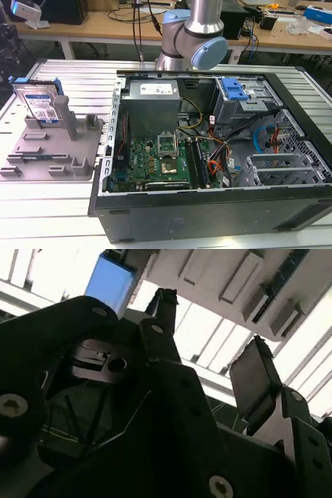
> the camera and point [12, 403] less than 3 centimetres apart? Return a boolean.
false
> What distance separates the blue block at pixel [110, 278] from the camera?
around 16.7 centimetres
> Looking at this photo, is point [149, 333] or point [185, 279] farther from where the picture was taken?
point [185, 279]
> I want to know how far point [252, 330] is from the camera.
around 34.8 centimetres
